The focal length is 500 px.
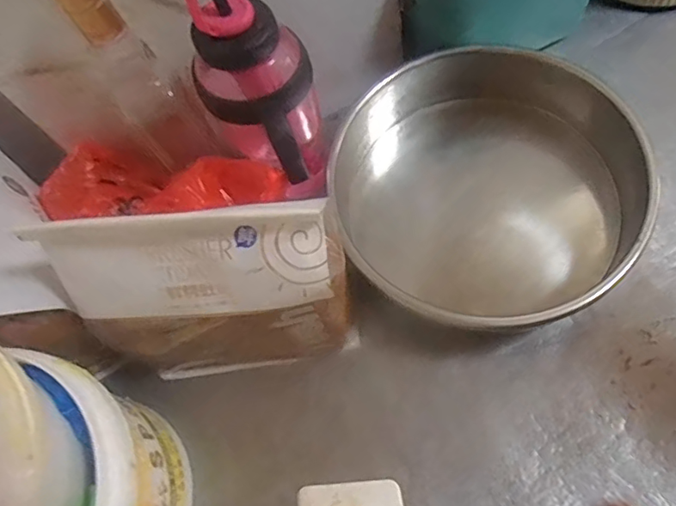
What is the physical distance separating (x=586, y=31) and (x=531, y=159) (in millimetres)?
189

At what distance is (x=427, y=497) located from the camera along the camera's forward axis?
44.6 cm

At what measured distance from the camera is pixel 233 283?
15.96 inches

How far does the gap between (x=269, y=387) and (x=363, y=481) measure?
129mm

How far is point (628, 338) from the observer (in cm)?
46.8

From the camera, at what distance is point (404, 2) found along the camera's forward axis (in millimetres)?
560

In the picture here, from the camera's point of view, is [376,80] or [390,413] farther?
[376,80]

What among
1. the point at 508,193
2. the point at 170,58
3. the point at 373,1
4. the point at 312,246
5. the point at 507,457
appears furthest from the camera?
the point at 508,193

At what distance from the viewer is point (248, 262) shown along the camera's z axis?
39.5 centimetres

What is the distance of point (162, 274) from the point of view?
41.3 cm

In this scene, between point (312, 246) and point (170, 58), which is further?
point (170, 58)

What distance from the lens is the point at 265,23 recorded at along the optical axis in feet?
1.440

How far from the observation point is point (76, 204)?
1.727ft

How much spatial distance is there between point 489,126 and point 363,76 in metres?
0.163

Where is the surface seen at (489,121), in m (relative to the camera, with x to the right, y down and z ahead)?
(0.188, -0.161, 0.608)

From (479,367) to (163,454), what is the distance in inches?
11.63

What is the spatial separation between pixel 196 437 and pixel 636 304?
462 millimetres

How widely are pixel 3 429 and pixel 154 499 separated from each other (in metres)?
0.163

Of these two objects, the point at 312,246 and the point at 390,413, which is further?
the point at 390,413

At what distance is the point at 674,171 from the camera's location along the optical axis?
533 mm

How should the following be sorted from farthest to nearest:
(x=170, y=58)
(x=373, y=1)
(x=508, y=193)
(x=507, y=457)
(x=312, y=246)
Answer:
(x=508, y=193)
(x=373, y=1)
(x=170, y=58)
(x=507, y=457)
(x=312, y=246)

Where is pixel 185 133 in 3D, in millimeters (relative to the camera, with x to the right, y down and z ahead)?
(-146, -116, 539)

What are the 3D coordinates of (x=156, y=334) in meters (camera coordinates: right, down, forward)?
(-0.150, 0.071, 0.456)
